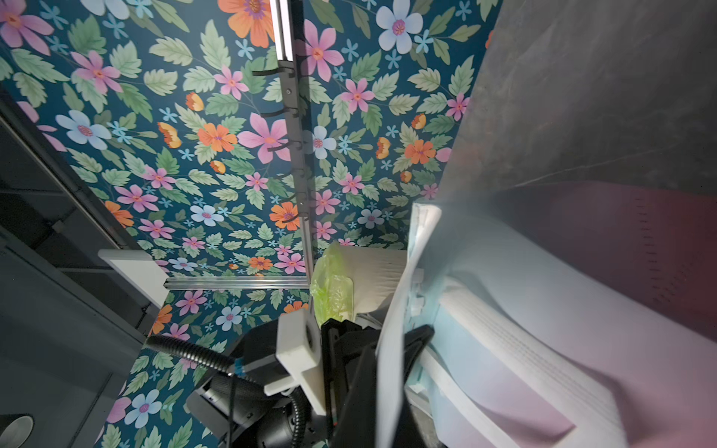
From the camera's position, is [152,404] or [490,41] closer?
[490,41]

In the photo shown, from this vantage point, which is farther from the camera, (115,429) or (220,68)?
(115,429)

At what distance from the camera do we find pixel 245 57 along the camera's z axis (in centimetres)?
48.7

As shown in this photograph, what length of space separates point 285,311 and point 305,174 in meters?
0.565

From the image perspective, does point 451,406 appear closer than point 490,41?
Yes

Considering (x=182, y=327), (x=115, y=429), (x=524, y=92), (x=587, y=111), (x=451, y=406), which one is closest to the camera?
(x=451, y=406)

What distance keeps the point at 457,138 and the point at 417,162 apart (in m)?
0.125

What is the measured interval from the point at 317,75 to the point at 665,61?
1.648ft

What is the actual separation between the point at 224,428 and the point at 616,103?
483 mm

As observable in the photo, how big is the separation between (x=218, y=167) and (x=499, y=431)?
28.86 inches

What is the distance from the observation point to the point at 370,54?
1.653ft

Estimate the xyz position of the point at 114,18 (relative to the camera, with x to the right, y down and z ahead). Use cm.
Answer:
(-43.9, -31.8, 42.9)

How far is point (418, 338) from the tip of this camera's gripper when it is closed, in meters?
0.118

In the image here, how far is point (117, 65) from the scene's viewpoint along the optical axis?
18.73 inches

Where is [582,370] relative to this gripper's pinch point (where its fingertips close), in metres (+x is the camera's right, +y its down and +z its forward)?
(0.103, 0.019, 0.027)

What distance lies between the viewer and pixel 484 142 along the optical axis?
492 mm

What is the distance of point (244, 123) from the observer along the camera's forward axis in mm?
577

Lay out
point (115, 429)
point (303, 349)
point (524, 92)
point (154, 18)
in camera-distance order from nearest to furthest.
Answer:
point (303, 349) < point (524, 92) < point (154, 18) < point (115, 429)

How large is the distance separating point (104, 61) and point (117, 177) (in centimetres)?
29.6

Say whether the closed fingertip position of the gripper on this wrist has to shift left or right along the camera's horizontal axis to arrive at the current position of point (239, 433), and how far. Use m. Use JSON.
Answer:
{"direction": "left", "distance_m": 0.121}

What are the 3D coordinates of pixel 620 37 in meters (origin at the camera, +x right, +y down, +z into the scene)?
(0.253, -0.170, 0.252)

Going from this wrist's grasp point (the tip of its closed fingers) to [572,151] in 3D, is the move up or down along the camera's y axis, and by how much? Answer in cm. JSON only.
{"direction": "up", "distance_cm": 12.6}

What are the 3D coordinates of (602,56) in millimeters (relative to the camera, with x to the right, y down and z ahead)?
(250, -163, 269)

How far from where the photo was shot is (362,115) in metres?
0.594

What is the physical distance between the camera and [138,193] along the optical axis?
27.10 inches

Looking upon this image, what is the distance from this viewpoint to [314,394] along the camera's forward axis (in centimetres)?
18.4

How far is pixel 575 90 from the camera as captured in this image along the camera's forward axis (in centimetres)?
30.0
